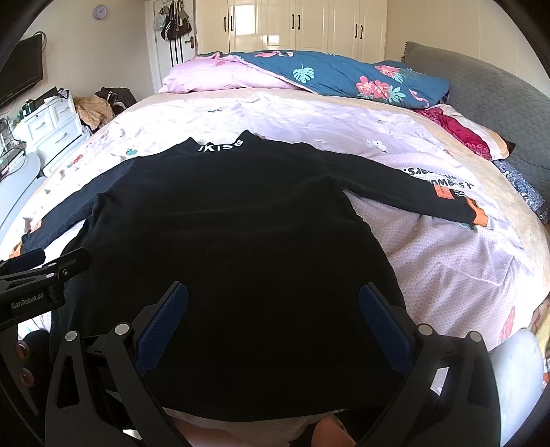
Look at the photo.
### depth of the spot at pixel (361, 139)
about 457mm

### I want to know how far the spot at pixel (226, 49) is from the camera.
about 1858mm

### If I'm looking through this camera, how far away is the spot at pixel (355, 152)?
about 403mm

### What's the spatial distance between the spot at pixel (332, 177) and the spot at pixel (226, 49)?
about 2695mm

